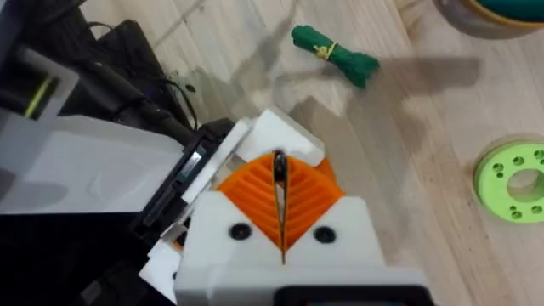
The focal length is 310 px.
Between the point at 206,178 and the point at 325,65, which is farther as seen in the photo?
the point at 325,65

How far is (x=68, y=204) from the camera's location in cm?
18.2

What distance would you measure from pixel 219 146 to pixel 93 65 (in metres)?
0.121

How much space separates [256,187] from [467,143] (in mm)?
288

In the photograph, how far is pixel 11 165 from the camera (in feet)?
0.478

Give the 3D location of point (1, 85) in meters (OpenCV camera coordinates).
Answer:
(-0.104, -0.024, 0.117)

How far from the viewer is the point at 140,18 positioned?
0.406 metres

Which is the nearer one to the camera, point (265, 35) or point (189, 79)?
point (265, 35)

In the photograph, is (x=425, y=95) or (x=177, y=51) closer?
(x=425, y=95)

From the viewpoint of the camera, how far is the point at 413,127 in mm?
356

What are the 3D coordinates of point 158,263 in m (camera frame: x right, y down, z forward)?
(-0.094, 0.093, 0.249)

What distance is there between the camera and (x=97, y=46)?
41.5 centimetres

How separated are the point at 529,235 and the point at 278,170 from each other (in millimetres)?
346

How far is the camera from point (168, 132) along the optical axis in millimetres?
241

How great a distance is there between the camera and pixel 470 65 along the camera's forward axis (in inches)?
12.93

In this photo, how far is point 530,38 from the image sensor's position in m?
0.311

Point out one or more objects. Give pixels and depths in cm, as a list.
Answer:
- thin dark screw [280, 168]: 18.1 cm
- green vegetable [333, 53]: 33.8 cm

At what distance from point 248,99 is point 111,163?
0.232 meters
